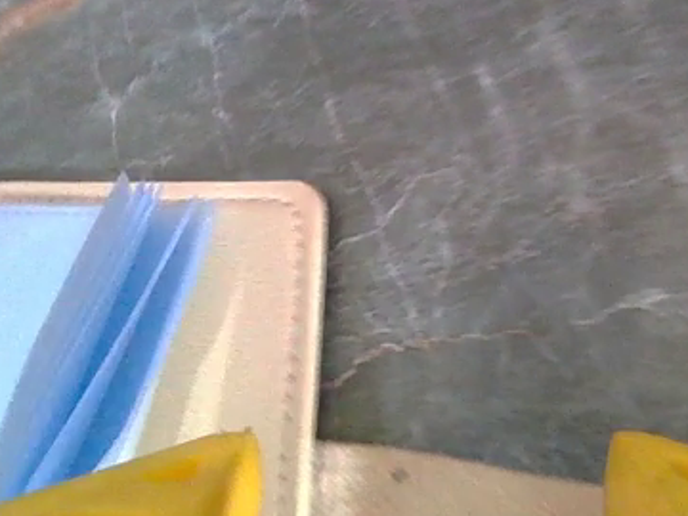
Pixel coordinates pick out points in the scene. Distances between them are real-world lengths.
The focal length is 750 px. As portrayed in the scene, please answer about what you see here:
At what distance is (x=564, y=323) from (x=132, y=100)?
0.086 meters

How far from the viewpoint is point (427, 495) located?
0.374ft

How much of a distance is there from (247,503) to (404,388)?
0.125 ft

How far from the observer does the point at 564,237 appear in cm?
11.7

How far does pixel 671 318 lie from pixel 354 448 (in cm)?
5.3

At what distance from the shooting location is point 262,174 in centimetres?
13.1

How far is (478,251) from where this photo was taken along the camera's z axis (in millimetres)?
121

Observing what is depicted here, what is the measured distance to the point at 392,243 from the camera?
0.409 ft

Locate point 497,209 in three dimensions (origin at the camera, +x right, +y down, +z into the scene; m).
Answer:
(0.025, -0.008, 0.120)

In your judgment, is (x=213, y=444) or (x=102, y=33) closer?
(x=213, y=444)

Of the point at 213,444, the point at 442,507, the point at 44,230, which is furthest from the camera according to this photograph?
the point at 44,230

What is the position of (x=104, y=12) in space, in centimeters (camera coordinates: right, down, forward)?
(-4.4, -4.6, 14.1)

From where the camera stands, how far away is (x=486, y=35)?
12.3cm

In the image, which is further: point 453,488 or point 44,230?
point 44,230

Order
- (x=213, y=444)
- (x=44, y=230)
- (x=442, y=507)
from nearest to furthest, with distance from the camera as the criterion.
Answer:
(x=213, y=444) → (x=442, y=507) → (x=44, y=230)

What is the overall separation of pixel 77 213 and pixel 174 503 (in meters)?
0.076

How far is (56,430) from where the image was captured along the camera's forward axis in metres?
0.131

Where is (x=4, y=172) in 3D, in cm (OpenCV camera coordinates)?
(-6.2, -1.6, 14.4)

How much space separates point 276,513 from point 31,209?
69 millimetres

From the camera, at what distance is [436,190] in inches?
4.85

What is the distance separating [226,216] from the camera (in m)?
0.131

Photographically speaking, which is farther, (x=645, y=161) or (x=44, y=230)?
(x=44, y=230)
